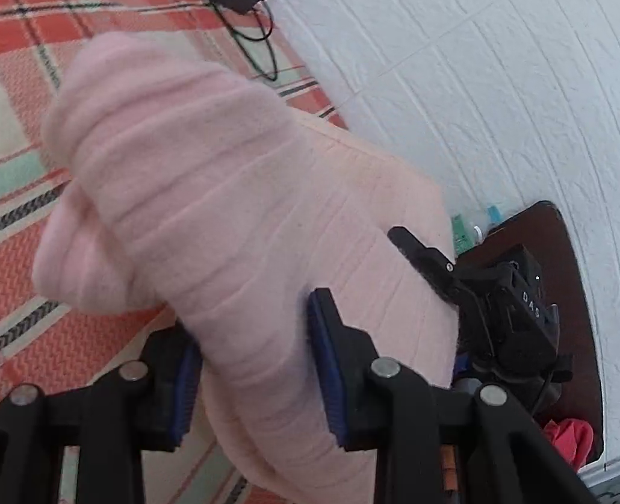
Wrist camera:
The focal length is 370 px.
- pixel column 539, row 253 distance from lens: 0.56m
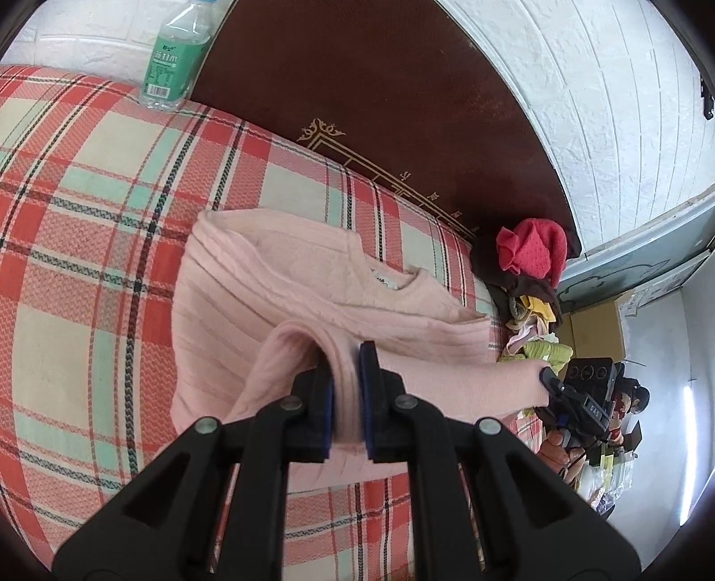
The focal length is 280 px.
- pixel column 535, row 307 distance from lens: 0.46m
